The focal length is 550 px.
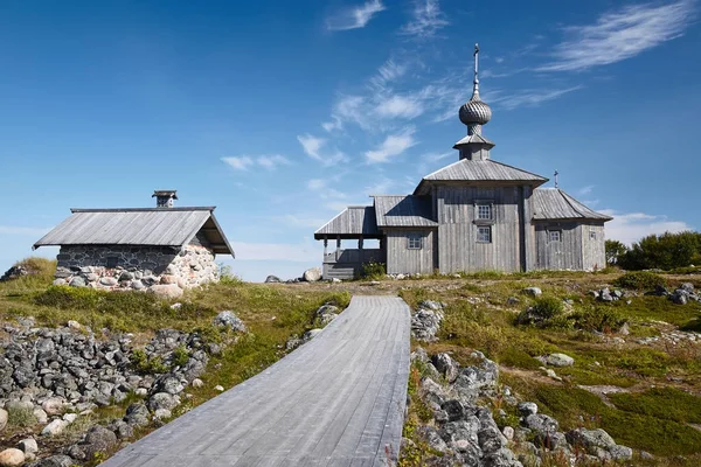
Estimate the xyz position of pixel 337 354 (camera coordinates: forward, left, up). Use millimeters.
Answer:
(11719, 287, -2580)

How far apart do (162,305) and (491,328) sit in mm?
11247

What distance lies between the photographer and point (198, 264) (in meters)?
24.7

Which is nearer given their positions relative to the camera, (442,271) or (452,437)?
(452,437)

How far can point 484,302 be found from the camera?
21344 millimetres

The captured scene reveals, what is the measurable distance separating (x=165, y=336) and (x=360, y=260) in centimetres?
1737

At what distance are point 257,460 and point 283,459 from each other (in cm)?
27

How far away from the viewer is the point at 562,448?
855 centimetres

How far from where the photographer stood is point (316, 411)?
25.2 feet

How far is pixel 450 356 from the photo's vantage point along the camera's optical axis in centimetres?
1367

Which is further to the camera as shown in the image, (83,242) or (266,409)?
(83,242)

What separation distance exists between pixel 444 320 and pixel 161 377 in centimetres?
888

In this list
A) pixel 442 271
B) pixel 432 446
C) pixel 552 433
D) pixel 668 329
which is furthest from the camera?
pixel 442 271

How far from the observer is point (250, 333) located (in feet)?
55.2

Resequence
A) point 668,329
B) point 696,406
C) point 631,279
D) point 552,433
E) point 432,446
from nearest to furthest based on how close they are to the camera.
point 432,446 → point 552,433 → point 696,406 → point 668,329 → point 631,279

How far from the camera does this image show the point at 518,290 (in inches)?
943

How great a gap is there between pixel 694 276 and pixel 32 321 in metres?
28.6

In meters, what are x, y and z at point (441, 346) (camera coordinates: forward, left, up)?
(15.12, -2.49, -3.11)

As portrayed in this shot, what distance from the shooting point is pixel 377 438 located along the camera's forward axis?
6535mm

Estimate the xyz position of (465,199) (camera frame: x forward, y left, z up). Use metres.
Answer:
(32.72, -6.86, 2.05)

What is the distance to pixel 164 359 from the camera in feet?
49.0

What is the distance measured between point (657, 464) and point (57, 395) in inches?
510

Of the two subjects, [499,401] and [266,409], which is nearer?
[266,409]
